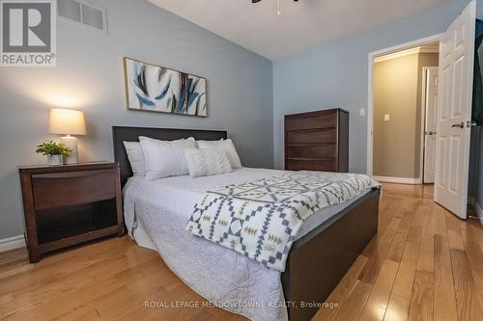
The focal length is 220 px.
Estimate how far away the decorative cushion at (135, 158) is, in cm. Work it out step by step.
Edge pixels: (131, 141), (141, 176)
Physical size ≈ 36.1 cm
Size in pixels = √((141 - 131)² + (176 - 141)²) = 36 px
Distance from the camera = focal length · physical size / size in pixels = 220 · 36.1 / 36 = 220.6 cm
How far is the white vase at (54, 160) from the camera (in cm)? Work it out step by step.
Edge pixels: (46, 160), (63, 159)
Physical size ≈ 13.0 cm
Size in pixels = √((63 - 46)² + (160 - 159)²) = 17 px
Distance from the camera = focal length · physical size / size in pixels = 220 · 13.0 / 17 = 168.2 cm
